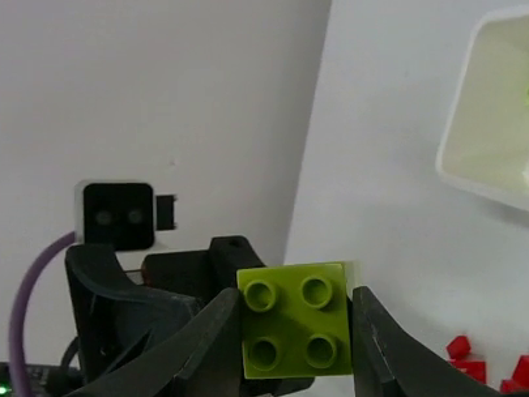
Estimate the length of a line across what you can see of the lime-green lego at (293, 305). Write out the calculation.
Actual size ≈ 3.1 cm
Endpoints: (291, 265), (298, 376)
Size in the image = sqrt((298 - 291)^2 + (376 - 265)^2) = 111 px
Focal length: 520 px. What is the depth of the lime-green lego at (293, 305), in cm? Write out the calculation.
Distance = focal length * actual size / size in the image = 520 * 3.1 / 111 = 14.5 cm
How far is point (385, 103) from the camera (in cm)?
51.2
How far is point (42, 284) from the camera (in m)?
0.672
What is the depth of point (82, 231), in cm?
29.2
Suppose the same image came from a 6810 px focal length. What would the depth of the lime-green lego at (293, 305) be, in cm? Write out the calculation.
Distance = focal length * actual size / size in the image = 6810 * 3.1 / 111 = 190.2 cm
